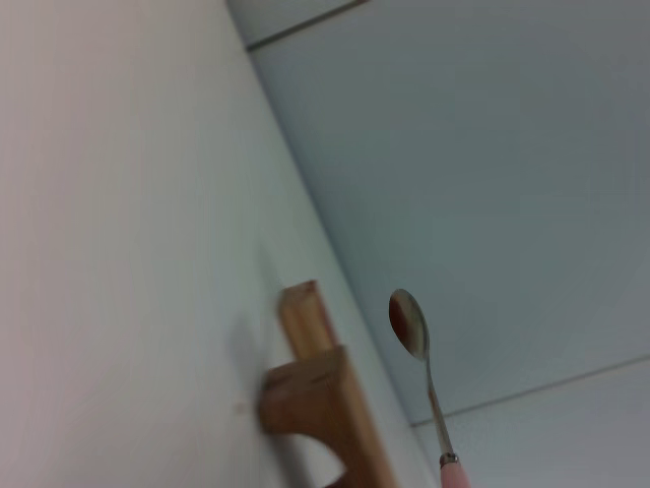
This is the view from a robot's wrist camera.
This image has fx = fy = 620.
Of the spot at (442, 126) and the spot at (110, 57), the more distant from the viewpoint is the spot at (442, 126).
The depth of the spot at (333, 207) exceeds that of the spot at (146, 75) by 294mm.
The spot at (403, 459) and the spot at (457, 188) sit about 217mm from each other.
The estimated depth of the spot at (76, 436) from the camera is 109mm.
The camera sees the spot at (457, 188) at a depth of 495mm.
The spot at (403, 459) appears at a camera distance of 486mm.
As the crow flies, the spot at (76, 436) to the spot at (333, 207) is 402mm.
